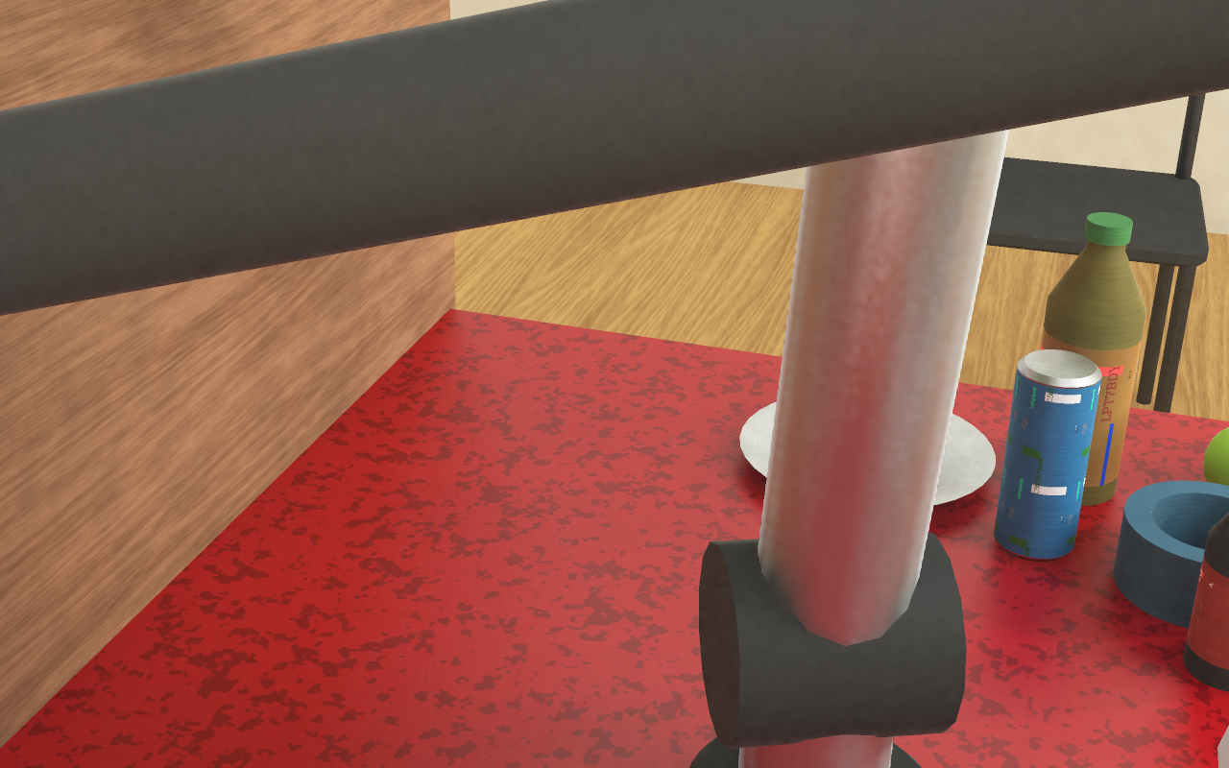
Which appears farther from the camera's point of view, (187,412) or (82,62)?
(187,412)

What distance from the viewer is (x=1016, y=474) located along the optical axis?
1.11 metres

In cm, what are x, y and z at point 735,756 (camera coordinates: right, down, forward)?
(6.3, 19.2, 87.7)

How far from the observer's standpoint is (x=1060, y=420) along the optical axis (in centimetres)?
107.6

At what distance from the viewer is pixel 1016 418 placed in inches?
43.15

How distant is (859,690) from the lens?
0.77m

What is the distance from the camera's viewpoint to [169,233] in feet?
1.63

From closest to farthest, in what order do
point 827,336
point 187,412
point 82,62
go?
point 827,336, point 82,62, point 187,412

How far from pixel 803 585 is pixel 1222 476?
53.8cm

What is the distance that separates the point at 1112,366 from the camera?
3.770ft

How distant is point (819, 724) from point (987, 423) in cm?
57.4

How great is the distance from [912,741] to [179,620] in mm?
445

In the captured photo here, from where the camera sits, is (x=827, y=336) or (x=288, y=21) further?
(x=288, y=21)

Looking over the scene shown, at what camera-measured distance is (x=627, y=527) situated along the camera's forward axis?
1.15 meters

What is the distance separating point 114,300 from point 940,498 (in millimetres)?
562

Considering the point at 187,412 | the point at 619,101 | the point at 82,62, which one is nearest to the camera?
the point at 619,101

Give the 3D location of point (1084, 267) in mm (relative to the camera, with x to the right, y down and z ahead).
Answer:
(316, -78, 1143)

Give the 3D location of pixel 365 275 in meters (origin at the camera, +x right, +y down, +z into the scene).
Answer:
(-0.191, -0.083, 1.300)

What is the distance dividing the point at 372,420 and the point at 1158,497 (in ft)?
1.87

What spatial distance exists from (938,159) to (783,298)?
314.5 centimetres

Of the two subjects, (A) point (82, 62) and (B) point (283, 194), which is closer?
(B) point (283, 194)

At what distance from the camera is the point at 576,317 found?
363.6 cm

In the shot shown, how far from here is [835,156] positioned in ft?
1.60
